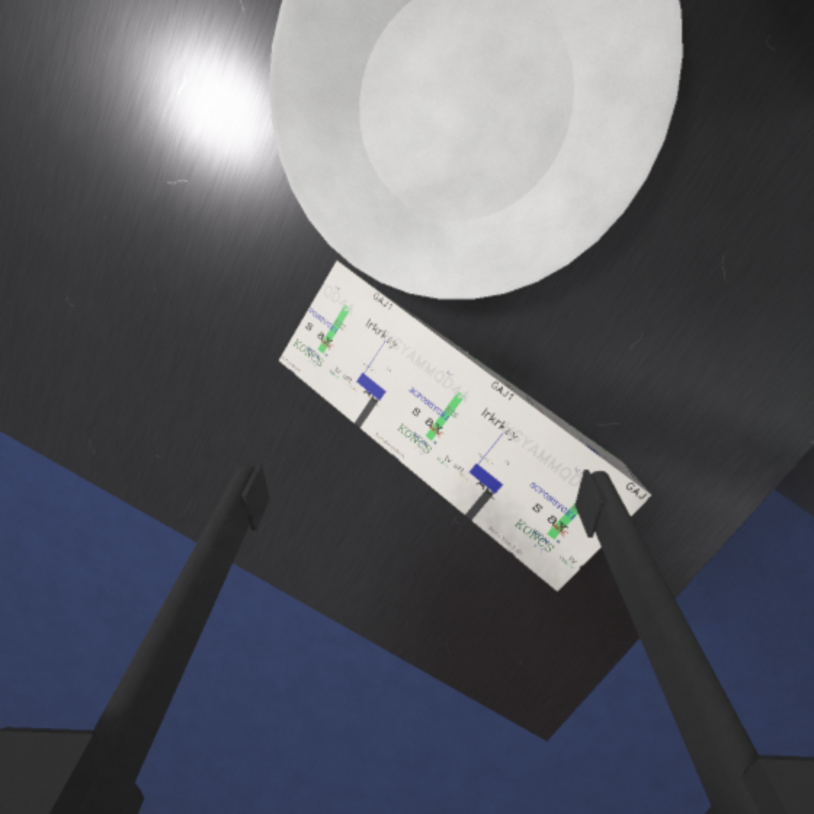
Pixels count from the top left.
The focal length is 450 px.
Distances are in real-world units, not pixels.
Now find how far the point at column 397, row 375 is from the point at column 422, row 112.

~5.5 in

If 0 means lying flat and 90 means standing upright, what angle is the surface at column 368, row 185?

~22°

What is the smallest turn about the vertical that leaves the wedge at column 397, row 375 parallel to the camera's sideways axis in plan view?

~34°

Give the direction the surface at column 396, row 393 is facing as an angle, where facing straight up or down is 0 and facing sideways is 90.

~13°

